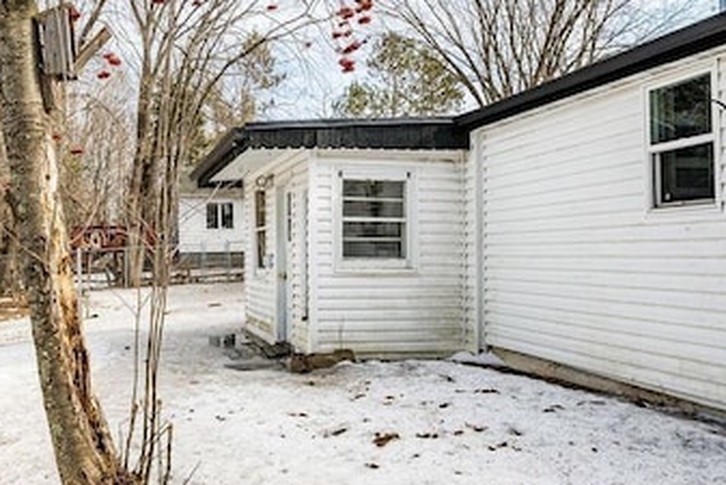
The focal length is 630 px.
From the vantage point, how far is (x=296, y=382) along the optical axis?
21.4 ft

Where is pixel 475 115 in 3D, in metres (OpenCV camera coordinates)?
(1.22, -1.45, 7.55)

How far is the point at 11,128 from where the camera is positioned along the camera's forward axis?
8.62 feet

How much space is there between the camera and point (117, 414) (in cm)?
518

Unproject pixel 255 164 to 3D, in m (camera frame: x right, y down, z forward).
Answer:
(-1.58, -1.11, 8.91)

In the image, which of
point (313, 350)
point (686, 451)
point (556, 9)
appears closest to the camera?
point (686, 451)

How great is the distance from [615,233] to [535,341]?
1526 millimetres

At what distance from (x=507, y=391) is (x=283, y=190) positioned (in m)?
3.92

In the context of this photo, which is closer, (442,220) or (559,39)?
(442,220)

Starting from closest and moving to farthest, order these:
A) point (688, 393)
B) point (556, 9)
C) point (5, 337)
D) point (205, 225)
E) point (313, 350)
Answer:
point (688, 393)
point (313, 350)
point (5, 337)
point (556, 9)
point (205, 225)

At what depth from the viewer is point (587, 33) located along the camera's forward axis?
730 inches

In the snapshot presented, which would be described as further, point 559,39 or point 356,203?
point 559,39

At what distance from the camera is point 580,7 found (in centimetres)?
1842

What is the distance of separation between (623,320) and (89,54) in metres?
5.07

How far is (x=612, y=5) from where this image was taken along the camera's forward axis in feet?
60.7

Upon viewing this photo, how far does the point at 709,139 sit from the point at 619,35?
14840 mm

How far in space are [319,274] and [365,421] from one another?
253 cm

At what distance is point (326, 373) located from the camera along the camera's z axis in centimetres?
691

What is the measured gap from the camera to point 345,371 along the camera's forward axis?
6.94 m

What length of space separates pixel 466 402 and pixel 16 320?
10.0 metres

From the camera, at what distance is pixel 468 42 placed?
1895 centimetres

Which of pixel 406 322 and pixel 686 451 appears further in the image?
pixel 406 322

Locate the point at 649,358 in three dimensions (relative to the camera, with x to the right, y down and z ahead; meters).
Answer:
(2.38, 1.00, 5.83)
